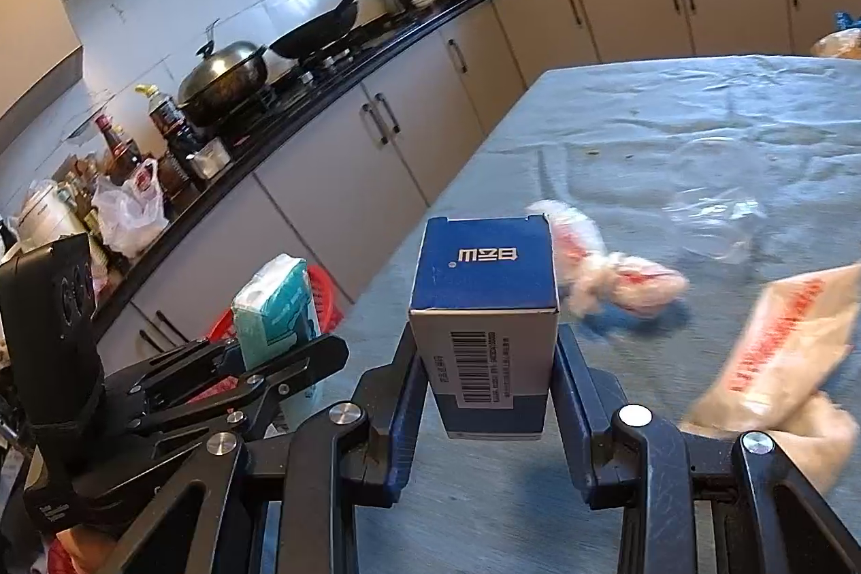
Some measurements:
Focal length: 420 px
**Name the side of the tissue pack @ [278, 306] where the crumpled wrapper @ [600, 274] is, left or right.**
right

**Mirror the photo across its vertical centre line. From the tissue pack @ [278, 306], which way is the crumpled wrapper @ [600, 274] now, left or right?**
left

